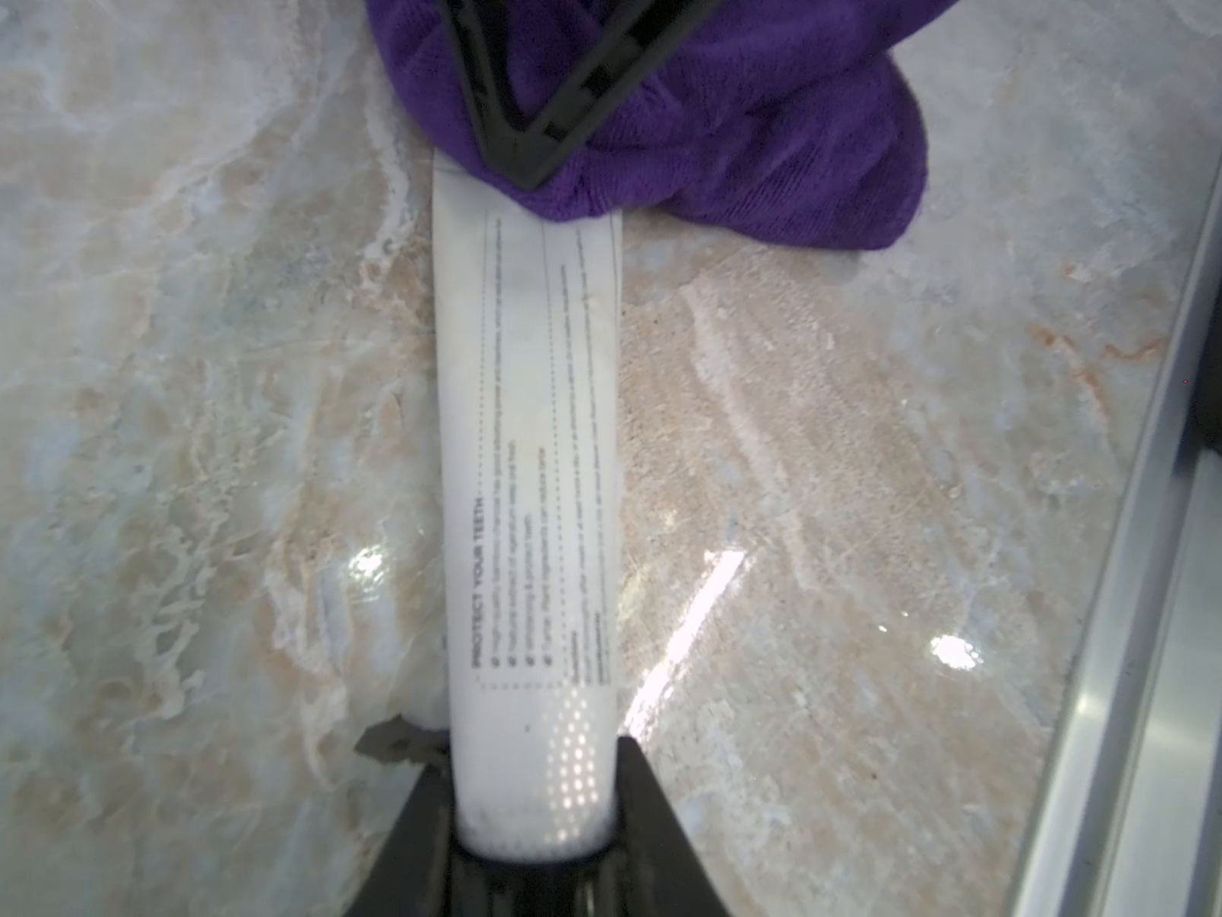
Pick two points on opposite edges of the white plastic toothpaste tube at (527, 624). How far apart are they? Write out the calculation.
Actual size ≈ 12.3 cm
Edge pixels: (526, 211), (528, 862)
Size in the image = √((528 − 526)² + (862 − 211)²) = 651 px
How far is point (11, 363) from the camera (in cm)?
10.3
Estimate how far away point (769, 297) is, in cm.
14.1
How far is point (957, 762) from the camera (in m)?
0.12
